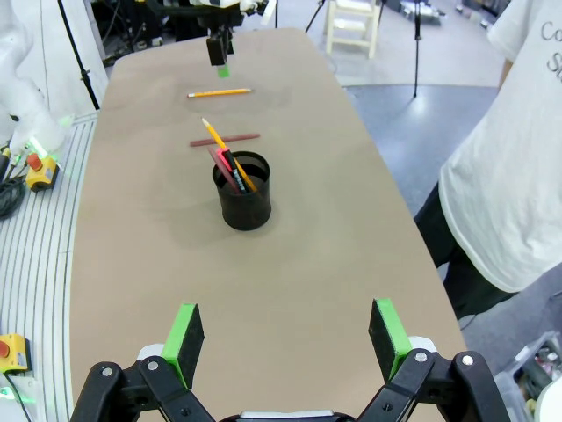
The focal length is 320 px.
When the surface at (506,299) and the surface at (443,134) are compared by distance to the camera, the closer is the surface at (506,299).
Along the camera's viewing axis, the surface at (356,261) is 48.6 centimeters out.
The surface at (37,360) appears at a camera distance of 48.8 centimeters.
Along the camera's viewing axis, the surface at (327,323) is 43.4 centimeters out.
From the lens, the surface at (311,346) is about 41.6 centimeters away.
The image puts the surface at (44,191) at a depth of 72.1 centimeters.
